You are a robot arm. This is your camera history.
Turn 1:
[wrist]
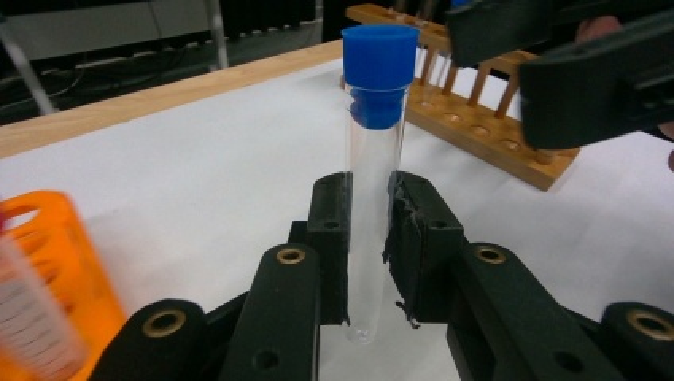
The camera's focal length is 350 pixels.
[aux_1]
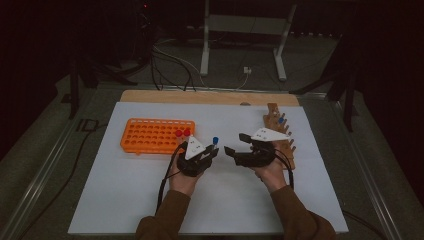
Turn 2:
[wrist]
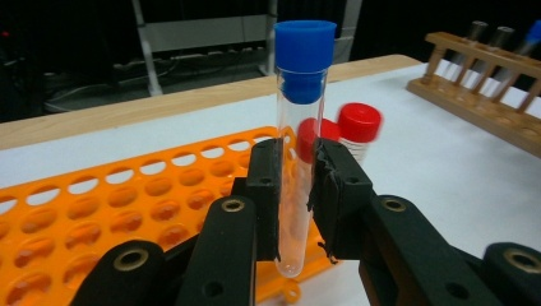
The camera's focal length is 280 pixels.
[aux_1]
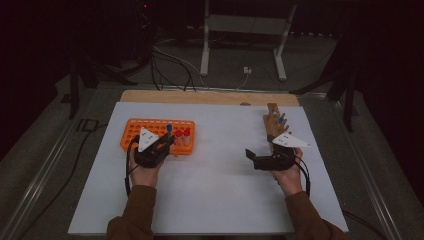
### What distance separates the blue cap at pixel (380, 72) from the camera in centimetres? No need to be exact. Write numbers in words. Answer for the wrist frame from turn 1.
six centimetres

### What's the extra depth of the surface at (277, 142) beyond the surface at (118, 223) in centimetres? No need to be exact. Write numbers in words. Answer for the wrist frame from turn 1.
eight centimetres

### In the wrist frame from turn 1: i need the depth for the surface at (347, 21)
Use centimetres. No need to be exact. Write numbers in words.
one hundred twenty-eight centimetres

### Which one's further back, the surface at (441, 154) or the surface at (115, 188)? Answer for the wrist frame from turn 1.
the surface at (441, 154)

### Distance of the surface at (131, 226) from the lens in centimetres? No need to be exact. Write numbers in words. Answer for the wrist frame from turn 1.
twenty-three centimetres

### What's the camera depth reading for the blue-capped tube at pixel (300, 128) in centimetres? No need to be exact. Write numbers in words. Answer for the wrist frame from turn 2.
seven centimetres

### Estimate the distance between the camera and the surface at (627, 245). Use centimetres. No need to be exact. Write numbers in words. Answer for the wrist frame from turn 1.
twenty-four centimetres

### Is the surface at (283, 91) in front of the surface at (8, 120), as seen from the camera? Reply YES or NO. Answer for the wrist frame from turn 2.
YES

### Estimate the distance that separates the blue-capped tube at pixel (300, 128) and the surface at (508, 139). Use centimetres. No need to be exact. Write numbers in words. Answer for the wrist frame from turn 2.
thirty-nine centimetres

